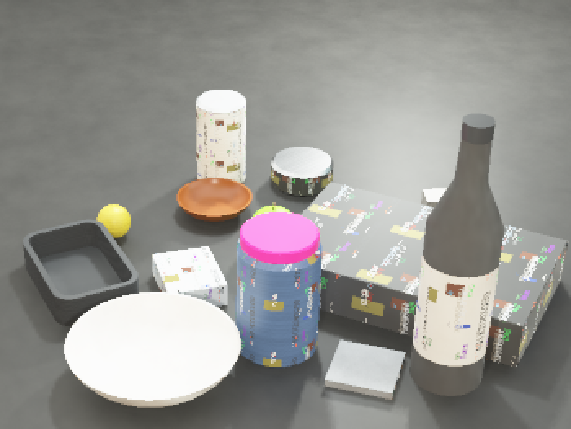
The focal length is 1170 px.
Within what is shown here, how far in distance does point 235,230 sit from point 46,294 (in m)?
0.277

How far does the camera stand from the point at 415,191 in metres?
1.594

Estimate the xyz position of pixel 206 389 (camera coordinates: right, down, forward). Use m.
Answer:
(-0.079, 0.175, 1.171)

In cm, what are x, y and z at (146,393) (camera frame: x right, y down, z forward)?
(-14.5, 18.7, 121.2)

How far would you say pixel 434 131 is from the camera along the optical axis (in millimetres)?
1746

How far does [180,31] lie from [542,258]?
3.002 feet

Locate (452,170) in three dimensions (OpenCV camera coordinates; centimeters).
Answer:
(23.1, -6.1, 164.6)

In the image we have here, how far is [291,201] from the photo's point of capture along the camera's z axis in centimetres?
156.4

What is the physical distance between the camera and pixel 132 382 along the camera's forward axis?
1.228 meters

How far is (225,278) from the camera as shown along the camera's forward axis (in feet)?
4.613

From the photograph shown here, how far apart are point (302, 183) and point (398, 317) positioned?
1.016ft

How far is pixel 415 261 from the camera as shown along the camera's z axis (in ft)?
4.414

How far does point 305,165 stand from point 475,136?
1.634 feet

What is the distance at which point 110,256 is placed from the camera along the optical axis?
1.411 metres

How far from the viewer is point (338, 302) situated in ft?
4.393

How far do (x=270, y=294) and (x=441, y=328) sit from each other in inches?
6.94

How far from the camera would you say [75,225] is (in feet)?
4.688

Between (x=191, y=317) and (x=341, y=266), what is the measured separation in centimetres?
18.0
